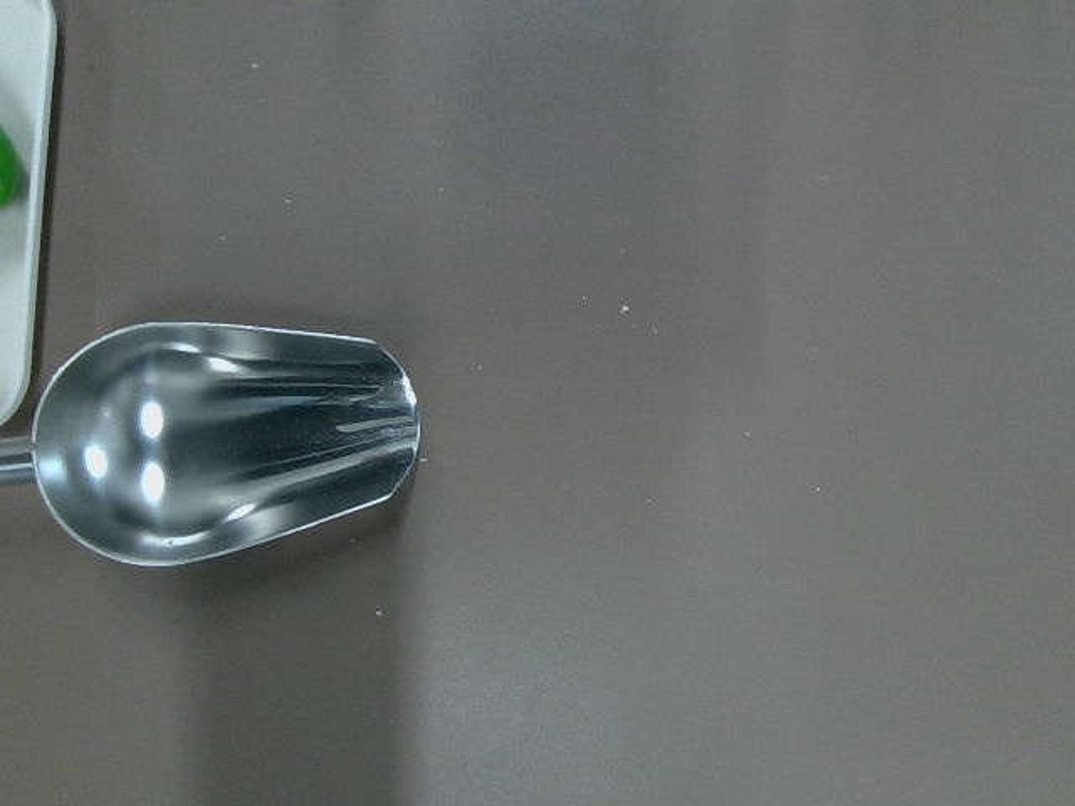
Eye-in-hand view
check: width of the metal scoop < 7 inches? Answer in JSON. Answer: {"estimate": true}
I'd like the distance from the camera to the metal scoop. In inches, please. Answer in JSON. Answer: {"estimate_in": 13.0}
